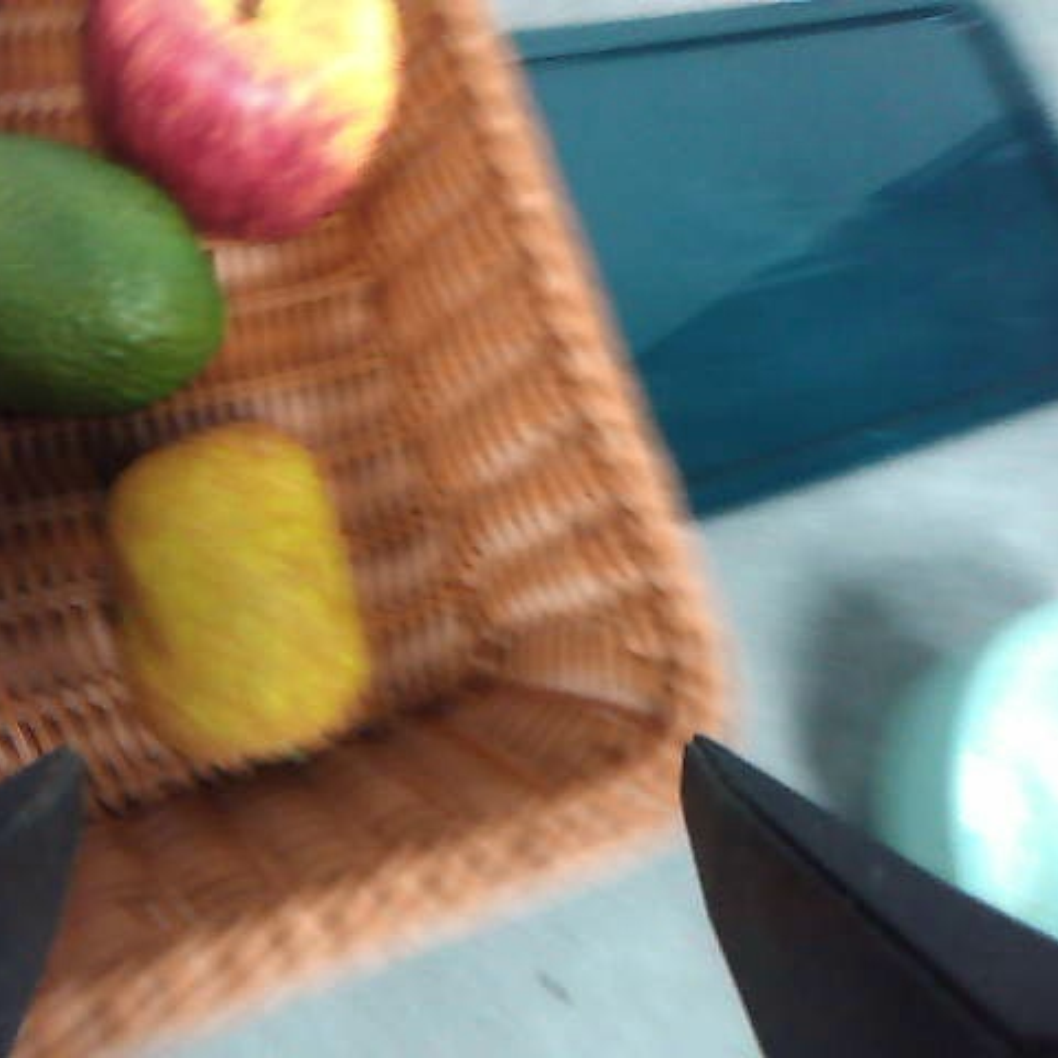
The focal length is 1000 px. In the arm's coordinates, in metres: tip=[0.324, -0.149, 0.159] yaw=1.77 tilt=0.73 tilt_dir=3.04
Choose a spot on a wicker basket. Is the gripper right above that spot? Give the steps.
Wicker basket: pixel (549, 549)
Where the gripper would land: (283, 814)
Error right in the image ~ 0.062 m
Error up in the image ~ 0.061 m
Image right, in the arm's axes = (cos(yaw), sin(yaw)) = (cos(1.77), sin(1.77)) = (-0.198, 0.980)
Image up, in the arm's axes = (-sin(yaw), cos(yaw)) = (-0.980, -0.198)
Move = error right * image right + error up * image up = 0.062 * (-0.198, 0.980) + 0.061 * (-0.980, -0.198) = (-0.072, 0.049) m
New position = tip + move = (0.324, -0.149) + (-0.072, 0.049) = (0.252, -0.100) m
Distance to move = sqrt((-0.072)**2 + 0.049**2) = 0.087 m
Lined up (within 0.02 m)? 0.087 >= 0.02, so no
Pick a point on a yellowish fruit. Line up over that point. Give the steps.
Yellowish fruit: pixel (239, 591)
Where the gripper would land: (283, 814)
Error right in the image ~ -0.013 m
Error up in the image ~ 0.041 m
Image right, in the arm's axes = (cos(yaw), sin(yaw)) = (cos(1.77), sin(1.77)) = (-0.198, 0.980)
Image up, in the arm's axes = (-sin(yaw), cos(yaw)) = (-0.980, -0.198)
Move = error right * image right + error up * image up = -0.013 * (-0.198, 0.980) + 0.041 * (-0.980, -0.198) = (-0.038, -0.021) m
New position = tip + move = (0.324, -0.149) + (-0.038, -0.021) = (0.286, -0.170) m
Distance to move = sqrt((-0.038)**2 + (-0.021)**2) = 0.043 m
Lined up before the move (within 0.02 m)? 0.043 >= 0.02, so no
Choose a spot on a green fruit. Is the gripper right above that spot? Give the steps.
Green fruit: pixel (20, 272)
Where the gripper would land: (283, 814)
Error right in the image ~ -0.060 m
Error up in the image ~ 0.102 m
Image right, in the arm's axes = (cos(yaw), sin(yaw)) = (cos(1.77), sin(1.77)) = (-0.198, 0.980)
Image up, in the arm's axes = (-sin(yaw), cos(yaw)) = (-0.980, -0.198)
Move = error right * image right + error up * image up = -0.060 * (-0.198, 0.980) + 0.102 * (-0.980, -0.198) = (-0.088, -0.079) m
New position = tip + move = (0.324, -0.149) + (-0.088, -0.079) = (0.236, -0.228) m
Distance to move = sqrt((-0.088)**2 + (-0.079)**2) = 0.118 m
Lined up (within 0.02 m)? 0.118 >= 0.02, so no
